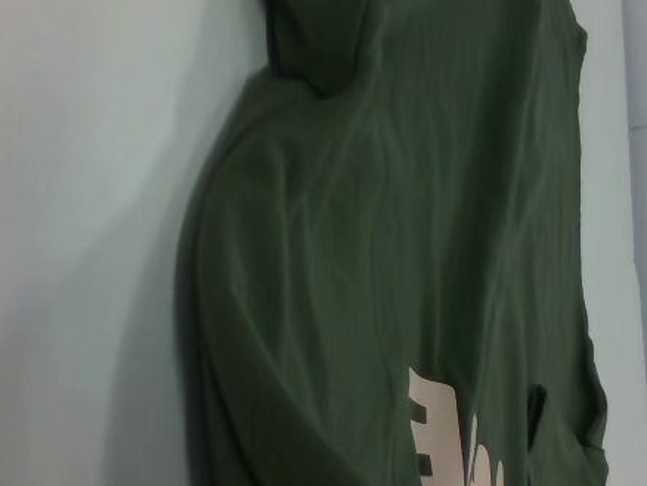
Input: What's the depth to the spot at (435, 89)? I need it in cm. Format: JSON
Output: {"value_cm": 42.2}
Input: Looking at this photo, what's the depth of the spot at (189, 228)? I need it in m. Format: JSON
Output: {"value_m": 0.230}
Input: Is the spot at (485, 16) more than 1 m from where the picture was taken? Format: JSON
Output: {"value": false}
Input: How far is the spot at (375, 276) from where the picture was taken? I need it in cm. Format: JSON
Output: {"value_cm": 32.5}
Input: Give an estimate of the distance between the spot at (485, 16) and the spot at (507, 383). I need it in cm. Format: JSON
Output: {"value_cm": 20.5}
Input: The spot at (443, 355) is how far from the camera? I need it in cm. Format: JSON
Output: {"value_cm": 37.8}
